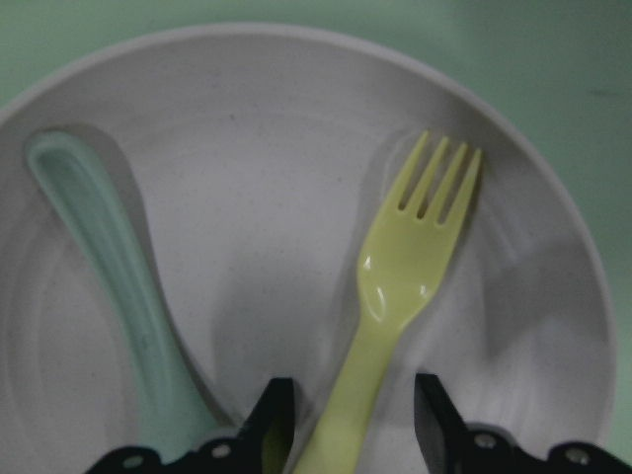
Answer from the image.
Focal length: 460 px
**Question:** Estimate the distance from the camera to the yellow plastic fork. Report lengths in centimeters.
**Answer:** The depth is 13.5 centimeters.

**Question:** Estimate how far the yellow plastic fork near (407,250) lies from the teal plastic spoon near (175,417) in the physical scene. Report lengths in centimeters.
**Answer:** The distance is about 8.6 centimeters.

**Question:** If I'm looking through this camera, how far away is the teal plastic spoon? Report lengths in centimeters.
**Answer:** Roughly 13.8 centimeters from the viewpoint.

